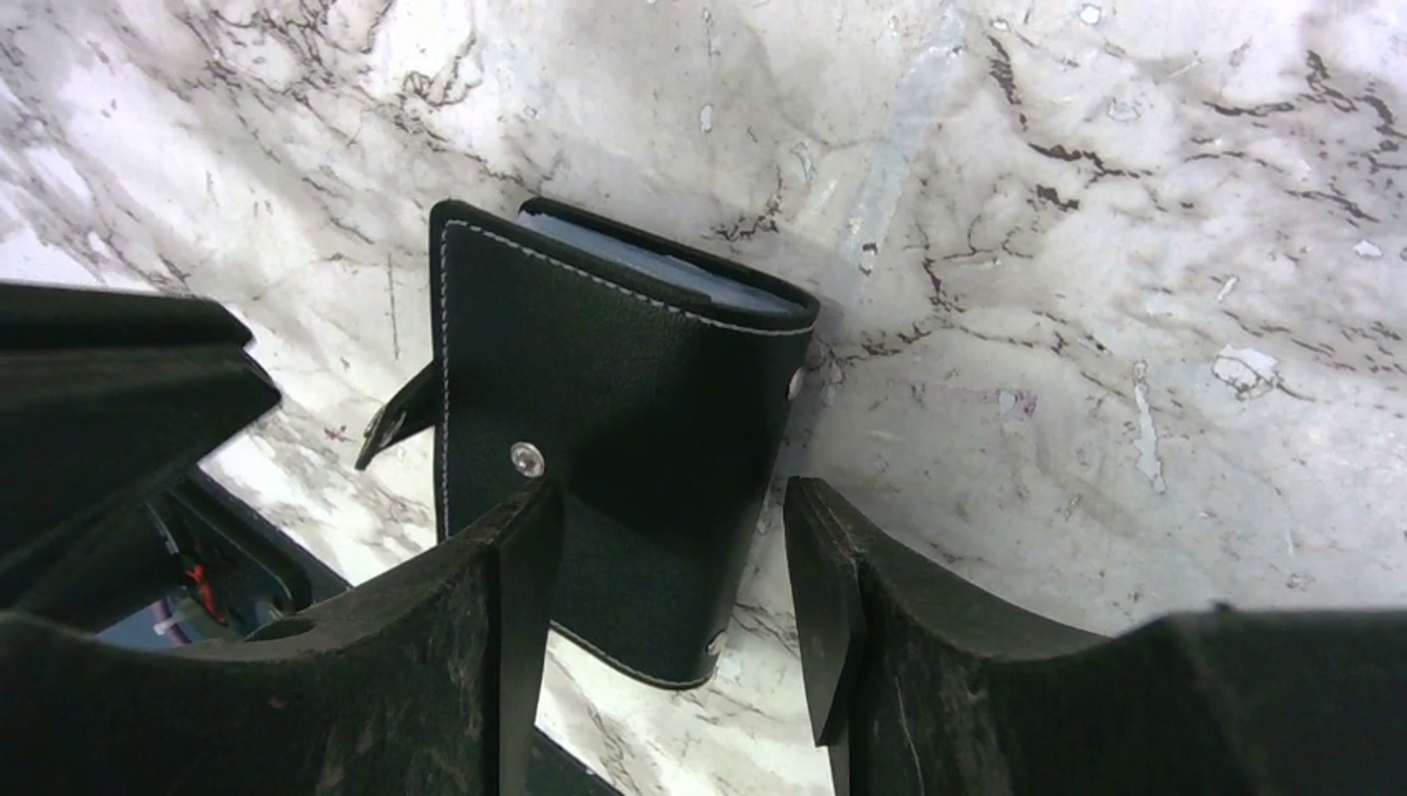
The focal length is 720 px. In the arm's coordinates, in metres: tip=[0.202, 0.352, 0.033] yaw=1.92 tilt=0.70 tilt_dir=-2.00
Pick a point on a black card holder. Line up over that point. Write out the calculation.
Black card holder: pixel (608, 382)
Spot straight below the gripper: (675, 491)
Offset right in the picture: about -0.010 m
Offset up in the picture: about 0.025 m
Picture right, in the arm's axes = (cos(yaw), sin(yaw)) = (cos(1.92), sin(1.92)) = (-0.342, 0.940)
Picture up, in the arm's axes = (-sin(yaw), cos(yaw)) = (-0.940, -0.342)
Move = offset right * picture right + offset up * picture up = -0.010 * (-0.342, 0.940) + 0.025 * (-0.940, -0.342) = (-0.020, -0.018) m
Target = tip + move = (0.202, 0.352) + (-0.020, -0.018) = (0.182, 0.334) m
Length of the move = sqrt((-0.020)^2 + (-0.018)^2) = 0.027 m
Lined up before the move (within 0.02 m)? 0.027 >= 0.02, so no
